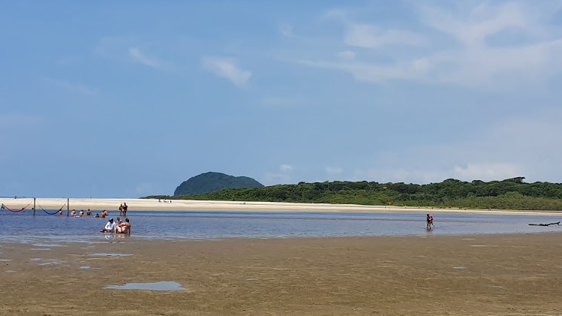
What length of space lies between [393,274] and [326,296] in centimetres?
560

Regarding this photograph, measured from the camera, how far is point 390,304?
15.6m

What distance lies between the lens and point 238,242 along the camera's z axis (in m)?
35.6

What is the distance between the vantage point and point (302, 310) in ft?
48.2

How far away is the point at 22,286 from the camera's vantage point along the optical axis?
18.3 m

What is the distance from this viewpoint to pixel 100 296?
16.6 m

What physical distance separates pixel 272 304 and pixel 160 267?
28.4 ft

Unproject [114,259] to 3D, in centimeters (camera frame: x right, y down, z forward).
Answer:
(-589, 365, 2627)

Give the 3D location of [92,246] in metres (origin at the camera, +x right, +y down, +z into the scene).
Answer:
(-8.25, 3.96, 32.66)

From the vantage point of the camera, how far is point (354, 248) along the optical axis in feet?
108

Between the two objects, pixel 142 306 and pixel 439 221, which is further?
pixel 439 221

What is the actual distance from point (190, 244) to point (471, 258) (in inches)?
538

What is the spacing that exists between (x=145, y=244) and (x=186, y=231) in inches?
528

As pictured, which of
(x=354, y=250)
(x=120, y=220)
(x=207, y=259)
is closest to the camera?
(x=207, y=259)

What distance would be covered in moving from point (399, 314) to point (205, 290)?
18.2 ft

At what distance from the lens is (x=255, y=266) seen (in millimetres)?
23980

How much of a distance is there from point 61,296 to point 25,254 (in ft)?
40.6

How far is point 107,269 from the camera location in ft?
74.1

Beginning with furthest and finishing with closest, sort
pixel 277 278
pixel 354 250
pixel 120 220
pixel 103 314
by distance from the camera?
pixel 120 220 > pixel 354 250 > pixel 277 278 > pixel 103 314

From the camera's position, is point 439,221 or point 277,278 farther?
point 439,221

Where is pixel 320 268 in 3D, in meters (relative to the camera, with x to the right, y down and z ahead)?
(1.31, 3.64, 23.44)

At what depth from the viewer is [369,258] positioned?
2732 centimetres
